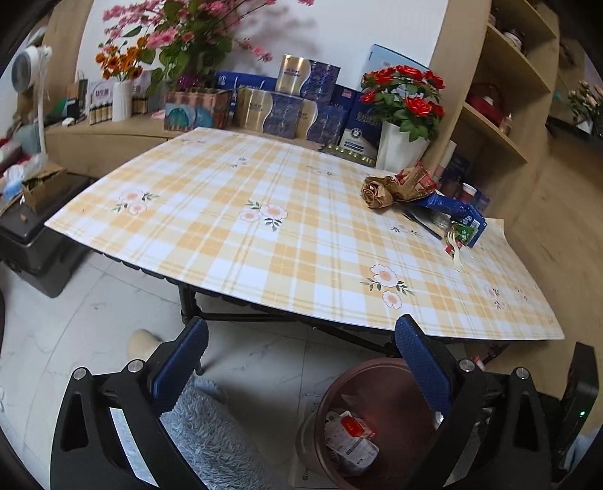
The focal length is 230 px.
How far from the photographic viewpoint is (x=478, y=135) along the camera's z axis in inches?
30.87

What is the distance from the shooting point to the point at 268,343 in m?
0.683

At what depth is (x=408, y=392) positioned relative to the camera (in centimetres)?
36.1

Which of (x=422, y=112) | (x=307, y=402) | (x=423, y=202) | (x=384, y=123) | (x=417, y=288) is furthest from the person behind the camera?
(x=384, y=123)

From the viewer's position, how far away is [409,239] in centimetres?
37.3

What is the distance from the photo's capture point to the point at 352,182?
1.645 feet

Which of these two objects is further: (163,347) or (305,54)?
(305,54)

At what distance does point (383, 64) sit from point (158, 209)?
0.952 metres

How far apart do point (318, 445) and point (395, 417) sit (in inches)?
10.57

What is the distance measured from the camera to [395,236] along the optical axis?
365 mm

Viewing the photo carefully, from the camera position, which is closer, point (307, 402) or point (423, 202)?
point (423, 202)

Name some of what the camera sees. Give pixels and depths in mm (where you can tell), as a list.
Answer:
- black case [26, 241]
- plastic fork [456, 255]: 370 mm
- rose pot [401, 124]: 549 mm
- green wrapper [461, 230]: 429 mm
- bin [320, 411]: 268 mm
- crumpled brown paper bag [380, 190]: 374 mm

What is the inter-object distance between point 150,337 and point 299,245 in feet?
1.664

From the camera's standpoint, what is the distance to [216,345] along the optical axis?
2.049 ft

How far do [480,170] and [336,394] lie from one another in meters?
1.159

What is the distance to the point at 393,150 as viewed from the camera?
0.663 metres

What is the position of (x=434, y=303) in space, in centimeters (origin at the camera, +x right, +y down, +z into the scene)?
(17.6, 6.9, 26.1)

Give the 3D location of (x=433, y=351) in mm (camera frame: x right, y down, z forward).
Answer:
(52, 40, 74)
